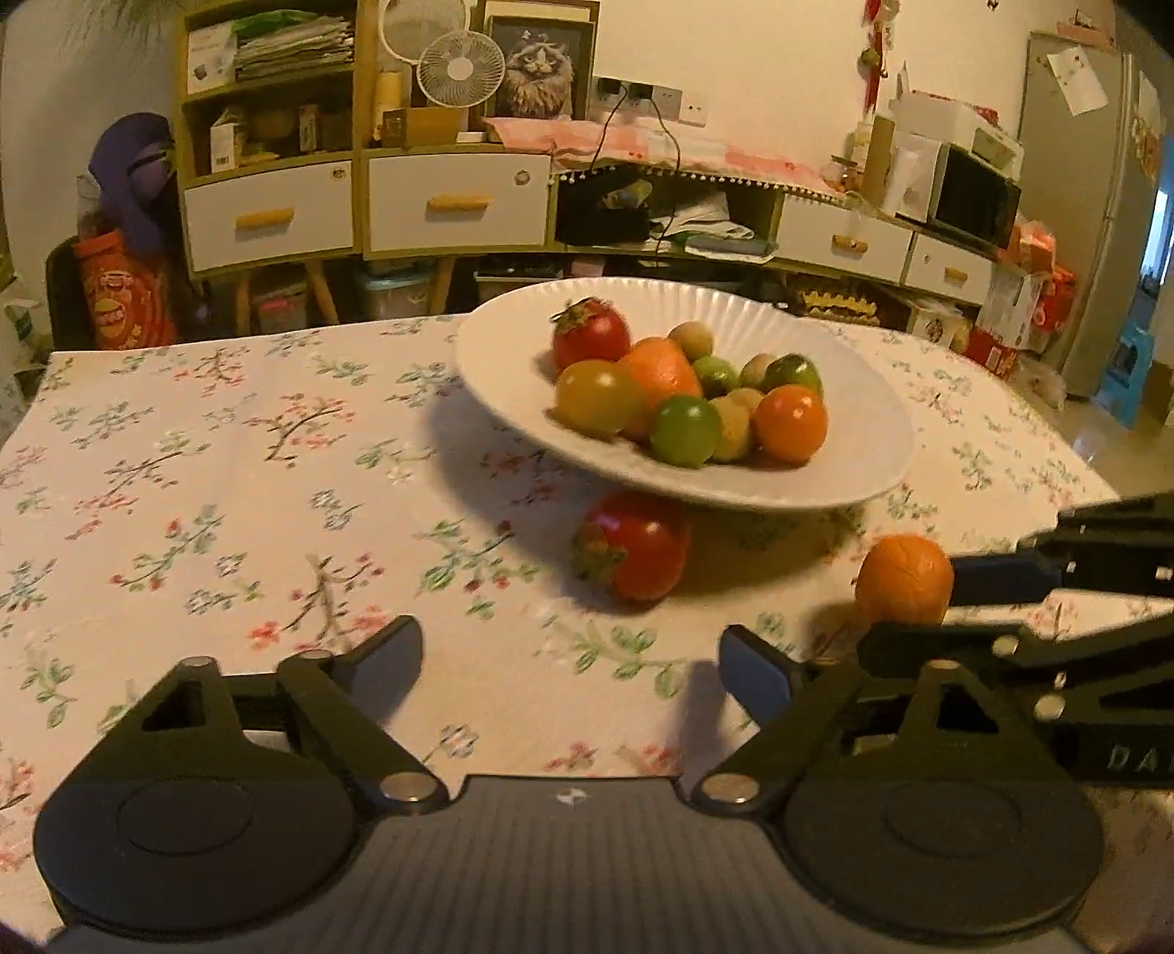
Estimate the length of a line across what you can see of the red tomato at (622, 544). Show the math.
Real span ≈ 3.4 cm
Edge pixels: (578, 532), (685, 562)
Apparent span = √((685 − 578)² + (562 − 532)²) = 111 px
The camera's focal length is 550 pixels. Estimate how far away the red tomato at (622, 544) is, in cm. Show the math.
Depth = focal length × real span ÷ apparent span = 550 × 3.4 ÷ 111 = 16.8 cm
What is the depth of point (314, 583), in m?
0.167
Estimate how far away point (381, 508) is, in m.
0.196
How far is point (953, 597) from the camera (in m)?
0.145
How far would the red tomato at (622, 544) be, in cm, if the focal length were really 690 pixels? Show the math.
Depth = focal length × real span ÷ apparent span = 690 × 3.4 ÷ 111 = 21.1 cm
